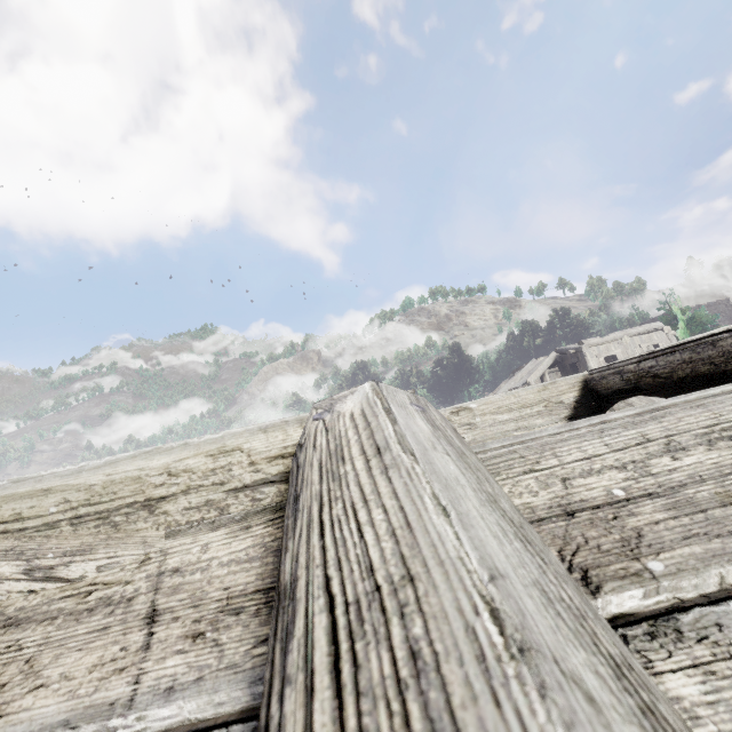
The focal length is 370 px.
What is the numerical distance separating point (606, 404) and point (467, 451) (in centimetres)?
340

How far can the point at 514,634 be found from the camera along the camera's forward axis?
35cm

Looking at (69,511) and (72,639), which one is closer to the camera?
(72,639)

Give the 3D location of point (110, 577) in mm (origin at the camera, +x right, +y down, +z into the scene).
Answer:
(-705, 582, 1009)

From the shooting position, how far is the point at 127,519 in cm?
116

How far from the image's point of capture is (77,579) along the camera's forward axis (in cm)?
102

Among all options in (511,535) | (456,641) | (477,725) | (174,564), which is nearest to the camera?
(477,725)

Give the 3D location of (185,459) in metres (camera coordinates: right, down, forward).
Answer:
(-0.59, 0.30, 1.20)

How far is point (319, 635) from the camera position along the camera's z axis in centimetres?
42

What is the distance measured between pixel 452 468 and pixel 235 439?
79 cm

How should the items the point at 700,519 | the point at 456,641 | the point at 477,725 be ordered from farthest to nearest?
the point at 700,519, the point at 456,641, the point at 477,725

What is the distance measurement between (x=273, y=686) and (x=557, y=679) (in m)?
0.37

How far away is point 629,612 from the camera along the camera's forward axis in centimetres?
65

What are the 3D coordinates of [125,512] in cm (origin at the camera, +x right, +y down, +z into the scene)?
(-76, 47, 116)

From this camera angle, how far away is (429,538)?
49 centimetres

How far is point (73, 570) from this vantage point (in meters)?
1.04

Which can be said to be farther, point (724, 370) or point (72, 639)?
point (724, 370)

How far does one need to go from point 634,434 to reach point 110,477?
5.40 feet

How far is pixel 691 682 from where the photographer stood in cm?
55

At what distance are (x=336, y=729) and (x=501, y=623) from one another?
180mm

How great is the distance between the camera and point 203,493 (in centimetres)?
117

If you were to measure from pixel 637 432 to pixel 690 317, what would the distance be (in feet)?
95.5

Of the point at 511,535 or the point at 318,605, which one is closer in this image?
the point at 318,605
